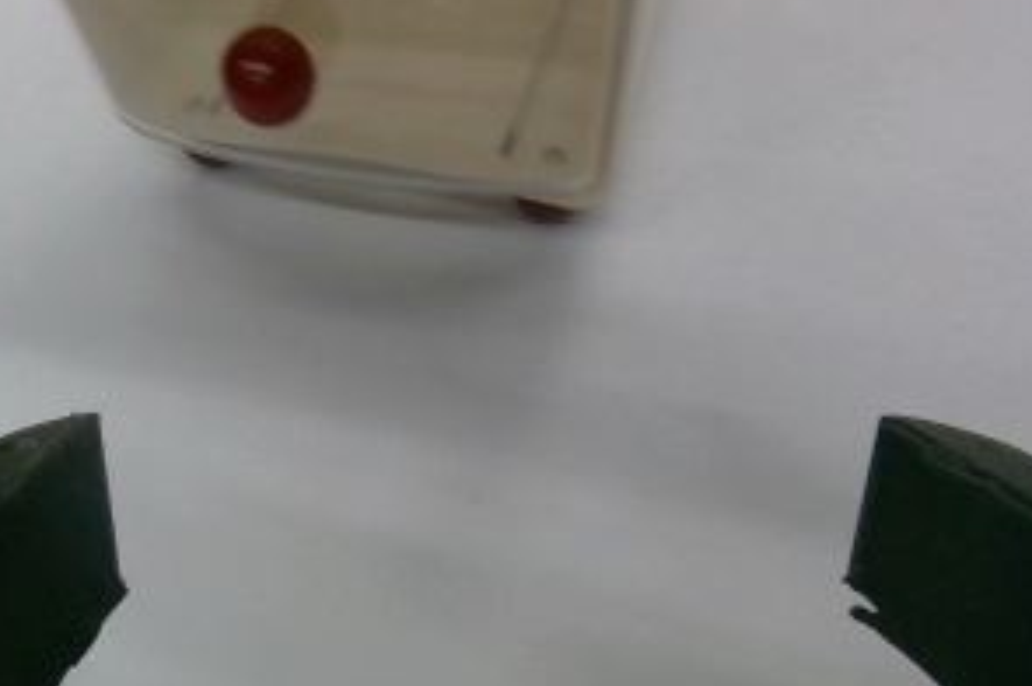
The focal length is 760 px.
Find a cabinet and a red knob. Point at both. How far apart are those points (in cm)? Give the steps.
Cabinet: pixel (414, 92), depth ~ 19.2 cm
Red knob: pixel (267, 75), depth ~ 17.6 cm
Difference across the image ~ 3.4 cm
Depth difference = 19.2 - 17.6 = 1.6 cm
Straight-line distance = sqrt(difference across the image**2 + depth difference**2) = sqrt(3.4**2 + 1.6**2) = 3.8 cm
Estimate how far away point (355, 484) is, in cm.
15.7
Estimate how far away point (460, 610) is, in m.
0.14
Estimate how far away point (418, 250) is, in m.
0.19
